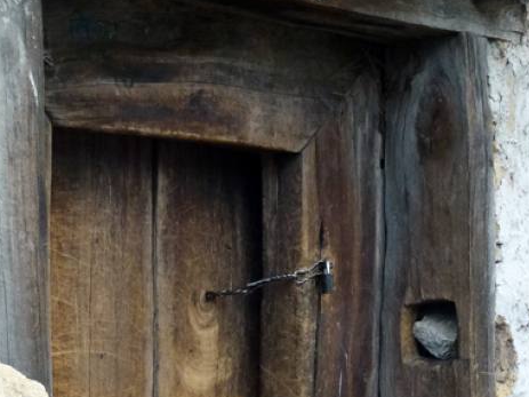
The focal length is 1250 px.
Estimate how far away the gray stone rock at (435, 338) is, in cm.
327.3
